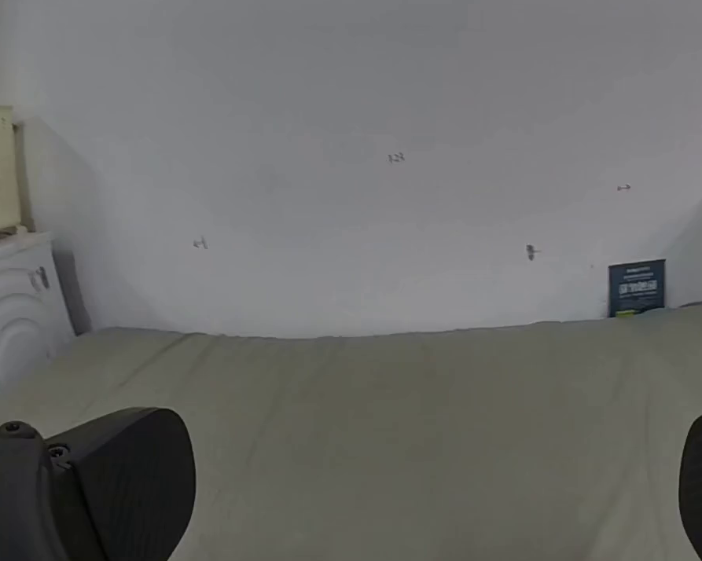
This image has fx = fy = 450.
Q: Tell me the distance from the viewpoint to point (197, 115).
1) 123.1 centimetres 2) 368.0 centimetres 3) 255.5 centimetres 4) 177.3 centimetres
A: 1
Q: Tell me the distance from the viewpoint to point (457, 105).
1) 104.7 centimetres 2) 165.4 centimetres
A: 1
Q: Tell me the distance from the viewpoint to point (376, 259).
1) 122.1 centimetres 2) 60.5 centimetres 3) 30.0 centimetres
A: 1
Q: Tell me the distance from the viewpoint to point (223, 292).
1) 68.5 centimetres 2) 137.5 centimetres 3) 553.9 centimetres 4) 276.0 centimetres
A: 2
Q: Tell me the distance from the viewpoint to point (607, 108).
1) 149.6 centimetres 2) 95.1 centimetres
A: 2
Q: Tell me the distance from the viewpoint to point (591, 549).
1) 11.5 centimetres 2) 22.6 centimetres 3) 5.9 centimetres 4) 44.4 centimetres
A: 4
